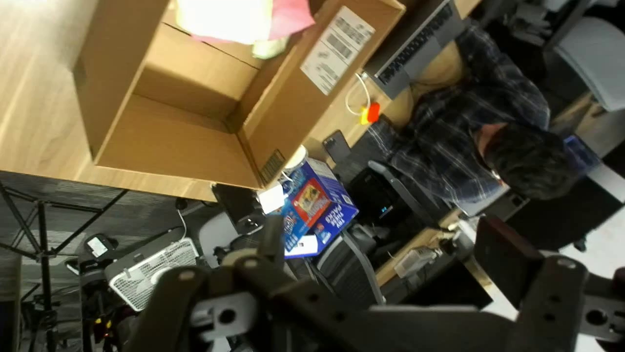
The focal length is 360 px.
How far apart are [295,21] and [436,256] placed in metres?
2.461

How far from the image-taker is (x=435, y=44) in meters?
1.089

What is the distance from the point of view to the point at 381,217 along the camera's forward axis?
9.065ft

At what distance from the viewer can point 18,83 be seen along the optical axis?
0.666 m

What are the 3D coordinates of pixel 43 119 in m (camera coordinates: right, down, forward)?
(-0.554, -0.120, 0.733)

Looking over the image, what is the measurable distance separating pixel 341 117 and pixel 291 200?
32.0cm

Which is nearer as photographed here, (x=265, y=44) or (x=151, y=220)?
(x=265, y=44)

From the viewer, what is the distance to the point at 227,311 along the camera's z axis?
11.2 cm

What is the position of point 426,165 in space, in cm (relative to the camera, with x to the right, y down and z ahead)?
(41.5, -4.5, 131.9)

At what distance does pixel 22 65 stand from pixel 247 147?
1.476 ft

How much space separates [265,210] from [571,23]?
154.3 centimetres

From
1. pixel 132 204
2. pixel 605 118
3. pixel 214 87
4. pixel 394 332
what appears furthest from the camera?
pixel 605 118

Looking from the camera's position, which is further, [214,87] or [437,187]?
[437,187]

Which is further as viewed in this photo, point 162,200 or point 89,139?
point 162,200

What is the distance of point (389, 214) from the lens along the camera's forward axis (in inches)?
109.98

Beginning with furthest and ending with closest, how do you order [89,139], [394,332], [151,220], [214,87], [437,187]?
[151,220] → [437,187] → [214,87] → [89,139] → [394,332]

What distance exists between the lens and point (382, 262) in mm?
2591

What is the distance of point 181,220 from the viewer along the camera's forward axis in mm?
2303

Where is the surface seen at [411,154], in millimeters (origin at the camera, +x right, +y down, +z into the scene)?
(369, -88, 1350)

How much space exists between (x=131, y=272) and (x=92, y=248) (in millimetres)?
276

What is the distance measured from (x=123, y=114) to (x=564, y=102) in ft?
8.710

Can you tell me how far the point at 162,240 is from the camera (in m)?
2.262

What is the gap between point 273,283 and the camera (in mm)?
103
